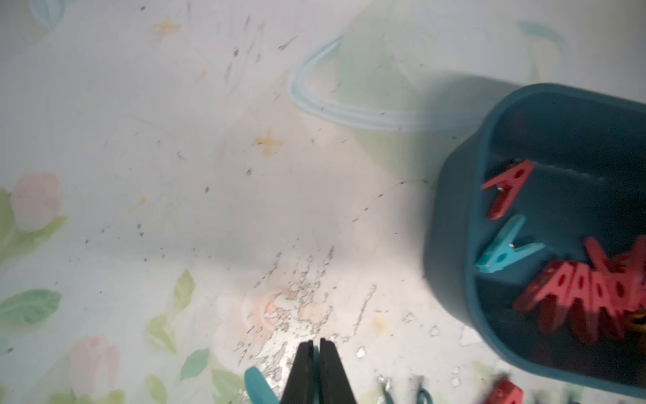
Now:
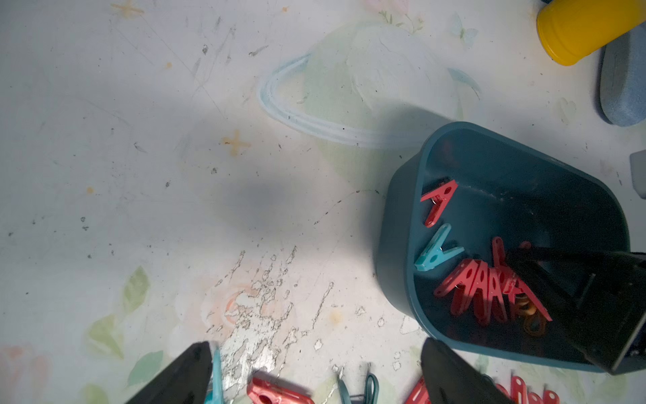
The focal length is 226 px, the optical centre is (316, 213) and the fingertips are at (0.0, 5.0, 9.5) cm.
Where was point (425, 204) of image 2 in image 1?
[488, 192]
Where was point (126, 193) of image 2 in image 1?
[172, 200]
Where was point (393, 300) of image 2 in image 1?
[449, 306]
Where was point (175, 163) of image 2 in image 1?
[213, 168]
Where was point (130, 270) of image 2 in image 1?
[178, 272]
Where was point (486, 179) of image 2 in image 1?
[576, 155]
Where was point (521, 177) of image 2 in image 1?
[630, 147]
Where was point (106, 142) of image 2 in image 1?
[154, 154]
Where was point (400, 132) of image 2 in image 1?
[453, 108]
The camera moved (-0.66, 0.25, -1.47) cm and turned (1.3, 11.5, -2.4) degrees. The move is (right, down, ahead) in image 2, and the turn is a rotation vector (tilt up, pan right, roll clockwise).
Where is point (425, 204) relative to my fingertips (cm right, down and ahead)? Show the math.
Same point in image 1: (488, 192)
Lens distortion: small
With the camera's turn undone = (488, 192) rotated by (-1.3, -11.5, 2.4) degrees = (425, 205)
Shift in y = 205 - 204 = 1 px, too small to triangulate
Depth by eye ≈ 23.7 cm
Right of the camera = (x - centre x) · depth / focal length = (425 - 316) · 23.7 / 226 = 11.4 cm
Down from the camera = (y - centre y) · depth / focal length = (204 - 213) · 23.7 / 226 = -0.9 cm
Offset = (right, down, depth) - fingertips = (11.4, -0.9, 23.7) - (0.0, 5.0, 9.5) = (11.4, -5.9, 14.2) cm
If I closed now, would that point be between the fingertips? no
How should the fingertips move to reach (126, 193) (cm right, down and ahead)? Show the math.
Same point in image 1: (172, 200)
Lens distortion: small
With the camera's turn undone = (172, 200) rotated by (-1.3, -11.5, 2.4) degrees = (99, 195)
Shift in x = 99 - 126 = -27 px
Pixels from centre = 99 - 316 = -217 px
Depth = (focal length · move right - pixels from centre · move ahead) / shift = (226 · (-0.66) - (-217) · (-1.47)) / (-27) = (-149.16 - 318.99) / (-27) = -468.15 / (-27) = 17.3 cm
Right of the camera = (x - centre x) · depth / focal length = (126 - 316) · 17.3 / 226 = -14.5 cm
Down from the camera = (y - centre y) · depth / focal length = (193 - 213) · 17.3 / 226 = -1.5 cm
Offset = (right, down, depth) - fingertips = (-14.5, -1.5, 17.3) - (0.0, 5.0, 9.5) = (-14.5, -6.5, 7.8) cm
If I closed now, would that point be between the fingertips? no
